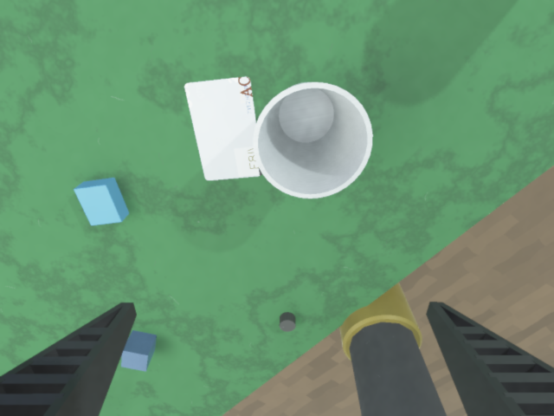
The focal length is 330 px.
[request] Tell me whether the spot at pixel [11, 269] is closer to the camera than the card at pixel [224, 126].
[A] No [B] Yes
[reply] A
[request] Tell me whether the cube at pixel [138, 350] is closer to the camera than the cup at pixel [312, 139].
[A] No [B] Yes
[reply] A
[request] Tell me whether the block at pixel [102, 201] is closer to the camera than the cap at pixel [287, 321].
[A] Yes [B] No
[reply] A
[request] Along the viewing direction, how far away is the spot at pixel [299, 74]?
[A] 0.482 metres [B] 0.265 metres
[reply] B
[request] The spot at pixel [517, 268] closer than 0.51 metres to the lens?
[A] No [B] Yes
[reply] A
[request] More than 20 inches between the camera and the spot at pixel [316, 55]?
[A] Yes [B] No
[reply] B
